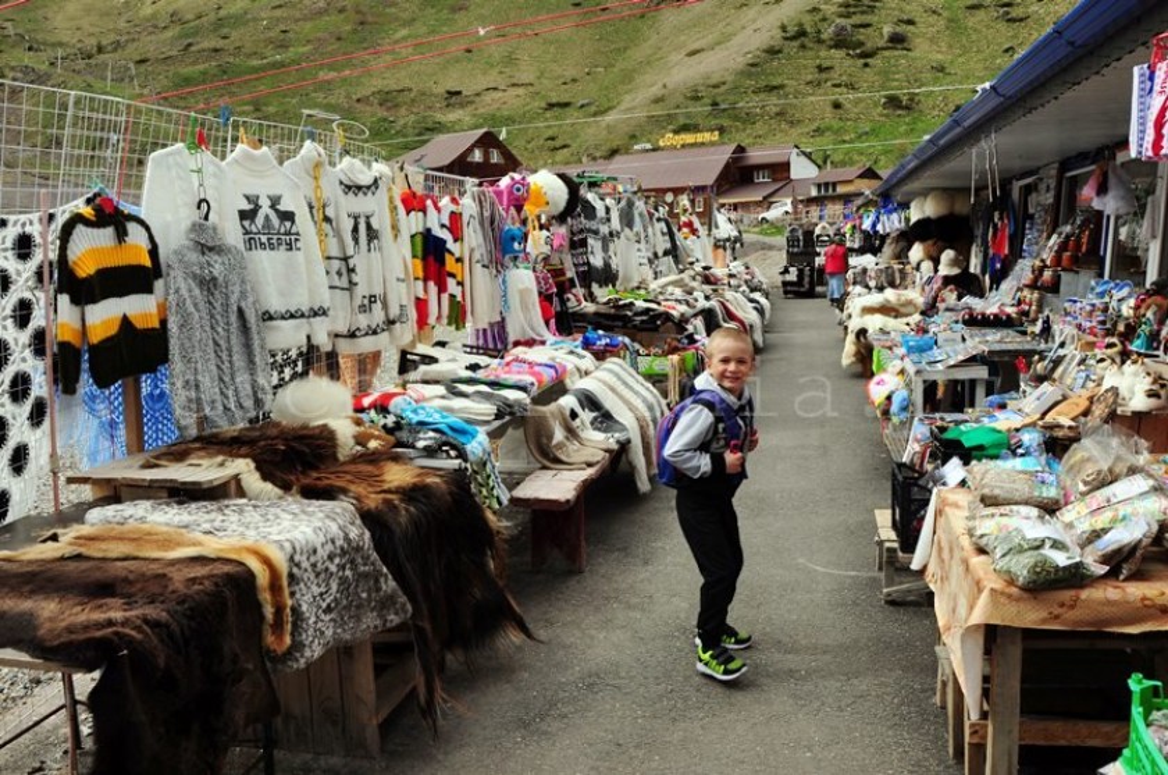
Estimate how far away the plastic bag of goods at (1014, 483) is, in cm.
359.6
